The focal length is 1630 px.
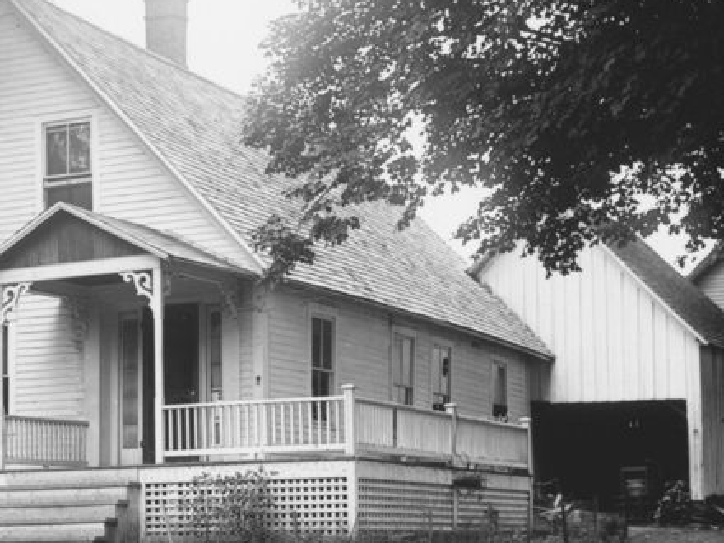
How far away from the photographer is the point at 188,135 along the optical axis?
85.1 ft

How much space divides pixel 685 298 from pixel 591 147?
68.1 feet

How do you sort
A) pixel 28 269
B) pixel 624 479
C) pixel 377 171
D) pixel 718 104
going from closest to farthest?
pixel 718 104 → pixel 377 171 → pixel 28 269 → pixel 624 479

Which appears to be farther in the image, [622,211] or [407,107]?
[622,211]

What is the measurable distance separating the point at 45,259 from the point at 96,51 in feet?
15.9

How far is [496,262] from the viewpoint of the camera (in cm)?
3702

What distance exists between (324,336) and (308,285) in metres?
1.80

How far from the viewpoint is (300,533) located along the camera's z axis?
21019 millimetres

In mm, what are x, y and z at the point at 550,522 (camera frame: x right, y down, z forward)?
(2887, 3878, 25699)

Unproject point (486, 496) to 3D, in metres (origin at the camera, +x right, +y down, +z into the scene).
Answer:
(1.99, 3.64, 26.85)

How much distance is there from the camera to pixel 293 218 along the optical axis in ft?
85.3

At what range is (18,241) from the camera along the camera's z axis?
888 inches

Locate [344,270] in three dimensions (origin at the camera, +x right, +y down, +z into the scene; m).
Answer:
(-0.29, -0.01, 26.78)

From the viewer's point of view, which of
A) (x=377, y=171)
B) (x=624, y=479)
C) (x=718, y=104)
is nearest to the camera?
(x=718, y=104)

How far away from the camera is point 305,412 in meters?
22.3

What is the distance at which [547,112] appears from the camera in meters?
14.9

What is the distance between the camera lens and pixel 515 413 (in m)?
34.3

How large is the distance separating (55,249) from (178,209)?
2.41 metres

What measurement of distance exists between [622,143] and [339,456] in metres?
7.68

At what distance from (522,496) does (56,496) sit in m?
9.49

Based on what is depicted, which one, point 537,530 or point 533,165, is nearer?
point 533,165

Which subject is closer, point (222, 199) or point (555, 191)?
point (555, 191)

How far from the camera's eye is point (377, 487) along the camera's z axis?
22154 mm
